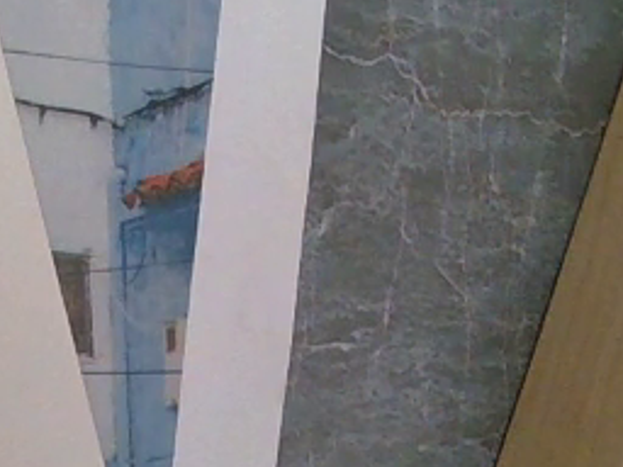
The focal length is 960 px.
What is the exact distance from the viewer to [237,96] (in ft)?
0.455

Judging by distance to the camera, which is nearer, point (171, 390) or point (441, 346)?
point (171, 390)

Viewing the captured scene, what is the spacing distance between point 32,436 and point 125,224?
1.21 inches

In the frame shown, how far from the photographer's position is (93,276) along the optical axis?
12.4 centimetres

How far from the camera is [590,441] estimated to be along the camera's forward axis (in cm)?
16.7

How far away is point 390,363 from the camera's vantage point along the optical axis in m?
0.162

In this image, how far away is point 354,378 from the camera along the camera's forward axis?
0.157 m

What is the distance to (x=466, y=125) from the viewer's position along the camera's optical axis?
17.1 centimetres

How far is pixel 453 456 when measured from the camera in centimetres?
17.2

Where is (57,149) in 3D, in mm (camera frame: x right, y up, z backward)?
(-32, 11, -121)

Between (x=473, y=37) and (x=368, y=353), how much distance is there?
56 millimetres

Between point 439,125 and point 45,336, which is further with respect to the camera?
point 439,125

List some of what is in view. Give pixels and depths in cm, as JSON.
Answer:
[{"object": "grey marble table", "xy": [439, 132], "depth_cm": 16.7}]

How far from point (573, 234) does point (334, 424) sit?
0.206ft

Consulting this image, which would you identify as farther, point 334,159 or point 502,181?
point 502,181

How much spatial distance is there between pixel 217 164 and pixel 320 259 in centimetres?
2.5

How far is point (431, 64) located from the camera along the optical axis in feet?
0.544

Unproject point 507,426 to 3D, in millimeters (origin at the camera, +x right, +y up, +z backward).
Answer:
(35, -35, -180)
